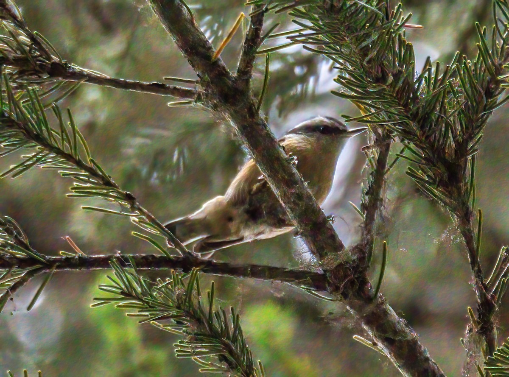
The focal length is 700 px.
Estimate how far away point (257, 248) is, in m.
0.373
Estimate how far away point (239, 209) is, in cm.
31.5
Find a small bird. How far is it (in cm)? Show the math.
Position in the image: (256, 194)
Endpoints: (183, 243), (364, 127)
Size in the image = √((364 − 183)² + (243 − 127)²) = 215 px
Actual size ≈ 10.0 cm
Distance from the camera = focal length × actual size ÷ size in the image = 700 × 10.0 ÷ 215 = 32.6 cm
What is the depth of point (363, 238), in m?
0.217
